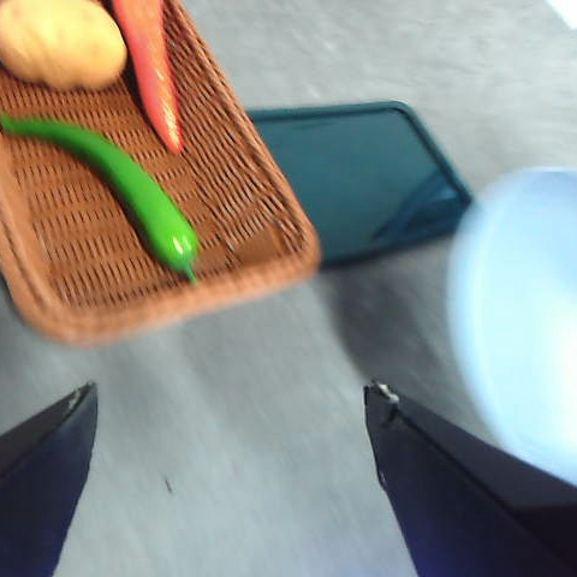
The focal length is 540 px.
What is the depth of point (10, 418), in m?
0.30
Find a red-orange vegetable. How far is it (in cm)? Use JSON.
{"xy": [149, 73], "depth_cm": 40.3}
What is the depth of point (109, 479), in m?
0.31
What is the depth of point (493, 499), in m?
0.08
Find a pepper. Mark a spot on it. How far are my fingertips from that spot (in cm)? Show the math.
Where the fingertips would meet: at (233, 399), depth ≈ 13.3 cm
Pepper: at (141, 195), depth ≈ 36.0 cm
Forward = object depth - fingertip depth = 36.0 - 13.3 = 22.7 cm
Right of the fingertips ≈ -6.1 cm
Down from the fingertips ≈ -8.9 cm
Distance = √(forward² + right² + down²) = √(22.7² + (-6.1)² + (-8.9)²) = 25.1 cm
